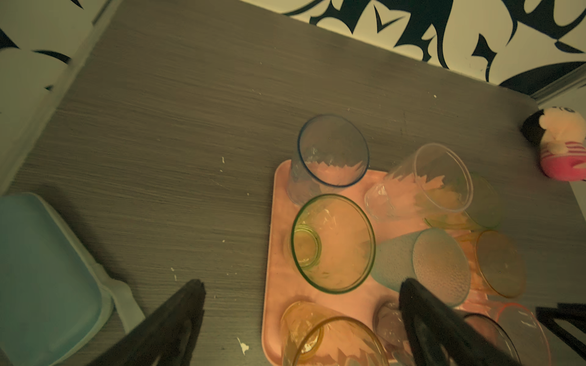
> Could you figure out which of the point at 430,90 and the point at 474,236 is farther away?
the point at 430,90
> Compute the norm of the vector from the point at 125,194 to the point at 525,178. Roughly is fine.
33 inches
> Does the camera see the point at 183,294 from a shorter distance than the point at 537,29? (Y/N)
Y
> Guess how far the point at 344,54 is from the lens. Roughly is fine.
19 inches
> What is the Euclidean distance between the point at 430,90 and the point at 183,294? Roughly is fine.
25 inches
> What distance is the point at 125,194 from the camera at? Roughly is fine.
11 inches
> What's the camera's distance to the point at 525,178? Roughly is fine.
20 inches
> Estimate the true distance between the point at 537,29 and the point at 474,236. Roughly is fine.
23 inches
